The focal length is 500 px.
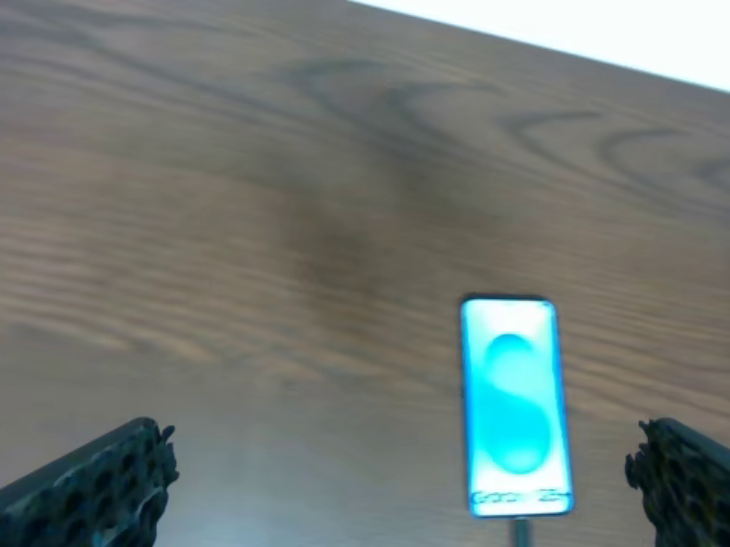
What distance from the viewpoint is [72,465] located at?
7.7cm

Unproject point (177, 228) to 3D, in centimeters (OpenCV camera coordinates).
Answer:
(-14.0, -3.4, 38.0)

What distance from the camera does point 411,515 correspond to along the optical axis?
0.336 meters

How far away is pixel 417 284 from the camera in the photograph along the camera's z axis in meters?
0.386

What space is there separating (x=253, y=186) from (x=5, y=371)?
20.8 centimetres

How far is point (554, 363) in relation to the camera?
36.9 cm

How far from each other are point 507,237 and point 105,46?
369 millimetres

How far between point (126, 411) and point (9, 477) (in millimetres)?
74

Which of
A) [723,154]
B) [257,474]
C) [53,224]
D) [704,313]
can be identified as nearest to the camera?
[257,474]

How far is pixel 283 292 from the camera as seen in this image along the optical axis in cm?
37.4

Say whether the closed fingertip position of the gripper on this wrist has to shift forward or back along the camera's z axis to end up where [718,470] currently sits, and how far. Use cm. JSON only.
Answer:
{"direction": "back", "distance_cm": 2.4}

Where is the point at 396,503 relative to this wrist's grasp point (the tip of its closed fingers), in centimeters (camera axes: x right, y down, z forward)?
(1.6, 12.4, 24.2)

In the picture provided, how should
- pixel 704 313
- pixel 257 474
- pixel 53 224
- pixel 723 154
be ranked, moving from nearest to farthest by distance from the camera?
pixel 257 474, pixel 53 224, pixel 704 313, pixel 723 154

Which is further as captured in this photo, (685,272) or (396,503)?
(685,272)

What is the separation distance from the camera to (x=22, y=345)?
13.57 inches

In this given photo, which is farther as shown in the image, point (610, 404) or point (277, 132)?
point (277, 132)

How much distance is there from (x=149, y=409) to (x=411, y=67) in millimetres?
353

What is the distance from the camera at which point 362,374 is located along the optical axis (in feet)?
1.186

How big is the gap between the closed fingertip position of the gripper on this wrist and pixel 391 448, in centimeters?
26.8

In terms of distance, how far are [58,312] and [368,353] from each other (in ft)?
0.711

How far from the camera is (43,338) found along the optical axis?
34.8 centimetres

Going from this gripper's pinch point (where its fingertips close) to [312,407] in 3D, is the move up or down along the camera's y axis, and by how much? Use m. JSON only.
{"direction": "down", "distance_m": 0.061}

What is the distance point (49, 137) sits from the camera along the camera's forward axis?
0.392m

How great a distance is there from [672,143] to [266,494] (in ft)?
1.550

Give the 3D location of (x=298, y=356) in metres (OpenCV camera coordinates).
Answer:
(-0.047, 0.060, 0.361)

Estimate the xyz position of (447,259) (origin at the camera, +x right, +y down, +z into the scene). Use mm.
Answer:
(67, -12, 396)

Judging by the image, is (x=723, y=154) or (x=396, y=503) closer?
(x=396, y=503)
